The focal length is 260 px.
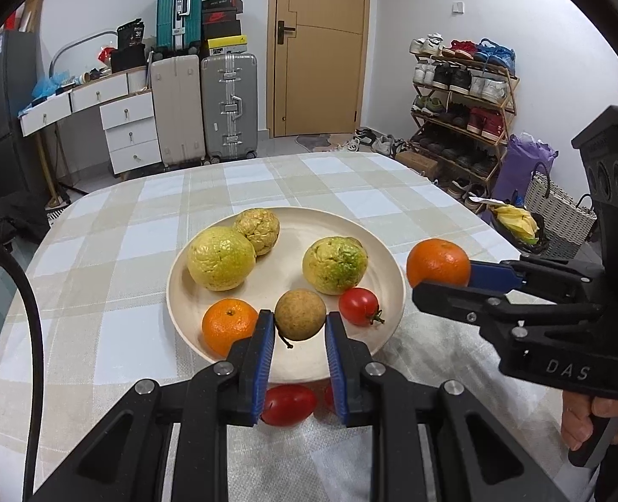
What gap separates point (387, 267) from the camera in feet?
0.98

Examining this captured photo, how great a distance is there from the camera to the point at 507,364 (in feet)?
0.35

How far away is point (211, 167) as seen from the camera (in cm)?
58.2

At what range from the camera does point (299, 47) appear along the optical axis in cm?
252.2

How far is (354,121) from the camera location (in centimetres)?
346.7

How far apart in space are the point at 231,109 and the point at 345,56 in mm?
2057

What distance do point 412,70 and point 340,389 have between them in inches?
127.74

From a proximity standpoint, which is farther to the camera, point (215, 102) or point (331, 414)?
point (215, 102)

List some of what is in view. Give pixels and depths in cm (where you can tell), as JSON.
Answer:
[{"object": "small brown fruit", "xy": [299, 315], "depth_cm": 12.1}, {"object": "black bag", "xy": [128, 30]}, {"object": "tomatoes", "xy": [359, 306], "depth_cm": 24.2}]

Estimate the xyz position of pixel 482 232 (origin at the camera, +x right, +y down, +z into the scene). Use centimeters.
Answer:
(34.2, -3.7, 43.4)

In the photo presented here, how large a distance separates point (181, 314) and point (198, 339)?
0.102 feet

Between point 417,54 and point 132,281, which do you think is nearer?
point 132,281

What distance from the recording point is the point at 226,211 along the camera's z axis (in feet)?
1.39

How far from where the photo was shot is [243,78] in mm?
1721

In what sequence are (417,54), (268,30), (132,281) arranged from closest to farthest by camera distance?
(132,281) < (417,54) < (268,30)

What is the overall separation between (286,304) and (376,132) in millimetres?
3484

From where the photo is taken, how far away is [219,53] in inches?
67.18

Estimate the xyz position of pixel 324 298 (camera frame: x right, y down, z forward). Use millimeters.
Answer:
(17, 52, 282)
